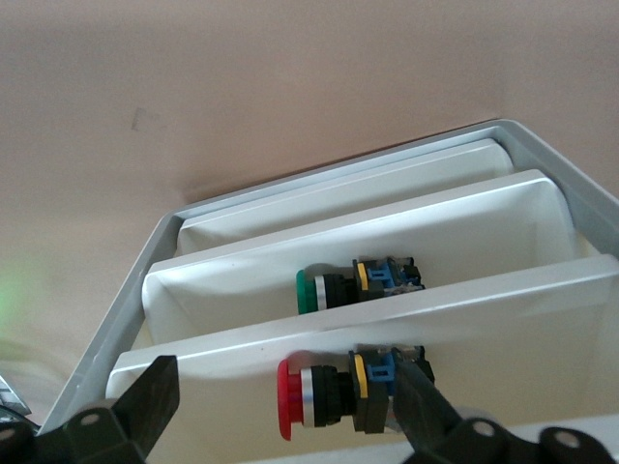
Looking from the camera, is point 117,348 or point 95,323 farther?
point 95,323

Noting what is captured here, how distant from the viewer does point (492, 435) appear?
101 millimetres

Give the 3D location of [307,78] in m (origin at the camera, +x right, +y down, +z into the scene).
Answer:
(-0.004, -0.109, 0.259)

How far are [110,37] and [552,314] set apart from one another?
30.6cm

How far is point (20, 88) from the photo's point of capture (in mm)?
268

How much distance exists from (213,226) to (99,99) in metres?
0.12

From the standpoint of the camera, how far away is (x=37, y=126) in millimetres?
285

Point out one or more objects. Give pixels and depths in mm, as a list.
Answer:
- red-capped button (334,391): 182 mm
- drawer (232,347): 186 mm
- green-capped button (353,287): 234 mm

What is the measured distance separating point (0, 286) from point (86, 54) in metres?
0.29

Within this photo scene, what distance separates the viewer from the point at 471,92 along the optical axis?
0.860 ft

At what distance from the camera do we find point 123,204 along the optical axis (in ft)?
1.07

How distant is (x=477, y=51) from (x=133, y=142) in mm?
257

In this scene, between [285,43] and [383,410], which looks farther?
[285,43]

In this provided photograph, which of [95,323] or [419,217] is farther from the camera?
[95,323]

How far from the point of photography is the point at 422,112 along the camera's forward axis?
0.891 ft

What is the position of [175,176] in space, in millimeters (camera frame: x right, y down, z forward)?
(-113, -49, 308)

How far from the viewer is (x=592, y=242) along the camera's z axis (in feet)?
0.60

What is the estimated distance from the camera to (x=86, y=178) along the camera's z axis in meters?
0.31
